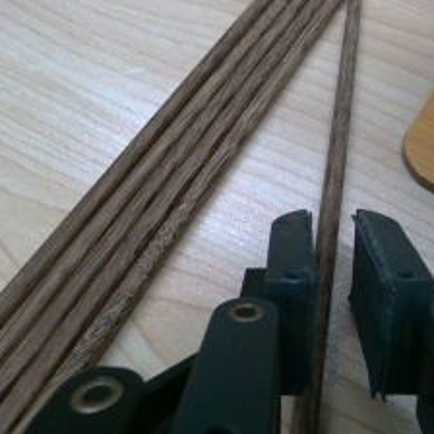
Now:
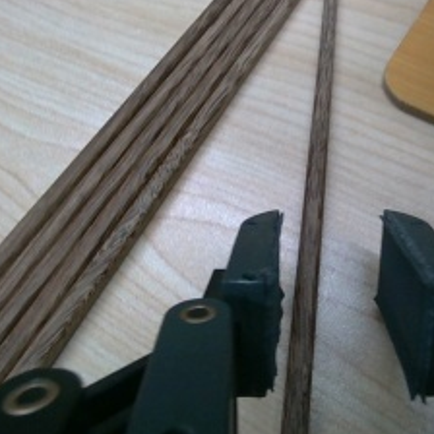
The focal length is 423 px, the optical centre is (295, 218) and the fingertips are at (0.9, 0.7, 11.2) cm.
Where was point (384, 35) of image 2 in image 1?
[407, 92]
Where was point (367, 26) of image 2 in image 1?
[388, 78]
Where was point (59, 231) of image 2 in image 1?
[38, 312]
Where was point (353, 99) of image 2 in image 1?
[369, 168]
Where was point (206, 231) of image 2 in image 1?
[194, 316]
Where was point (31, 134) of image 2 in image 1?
[14, 188]
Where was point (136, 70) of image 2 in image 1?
[132, 118]
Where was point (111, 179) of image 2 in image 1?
[97, 254]
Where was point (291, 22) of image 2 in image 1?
[304, 69]
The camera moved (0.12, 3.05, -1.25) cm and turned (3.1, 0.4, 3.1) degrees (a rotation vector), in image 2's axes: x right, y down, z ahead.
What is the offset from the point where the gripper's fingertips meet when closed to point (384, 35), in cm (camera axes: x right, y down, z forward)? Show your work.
Same point in image 1: (407, 92)
Lens distortion: small
Corrected for the turn = (407, 92) rotated by (-3.1, -0.4, -3.1) degrees = (396, 111)
Parallax in y = 111 - 35 = 76 px
Pixels from centre = 111 - 218 = -107 px
Depth = (focal length · move down - pixels from centre · move ahead) / parallax = (423 · 3.05 - (-107) · (-1.25)) / 76 = (1290.15 - 133.75) / 76 = 1156.4 / 76 = 15.2 cm
Right of the camera = (x - centre x) · depth / focal length = (384 - 295) · 15.2 / 423 = 3.2 cm
Down from the camera = (y - centre y) · depth / focal length = (35 - 218) · 15.2 / 423 = -6.6 cm
Offset = (right, down, depth) - fingertips = (3.2, -6.6, 15.2) - (0.9, 0.7, 11.2) = (2.3, -7.3, 4.0) cm
Would the fingertips close on that exact spot? no
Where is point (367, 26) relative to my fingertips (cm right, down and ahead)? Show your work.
Same point in image 1: (388, 78)
Lens distortion: small
Corrected for the turn = (388, 78) rotated by (-3.1, -0.4, -3.1) degrees = (376, 99)
Parallax in y = 99 - 26 = 73 px
Pixels from centre = 99 - 218 = -119 px
Depth = (focal length · move down - pixels from centre · move ahead) / parallax = (423 · 3.05 - (-119) · (-1.25)) / 73 = (1290.15 - 148.75) / 73 = 1141.4 / 73 = 15.6 cm
Right of the camera = (x - centre x) · depth / focal length = (367 - 295) · 15.6 / 423 = 2.7 cm
Down from the camera = (y - centre y) · depth / focal length = (26 - 218) · 15.6 / 423 = -7.1 cm
Offset = (right, down, depth) - fingertips = (2.7, -7.1, 15.6) - (0.9, 0.7, 11.2) = (1.8, -7.8, 4.4) cm
Would the fingertips close on that exact spot? no
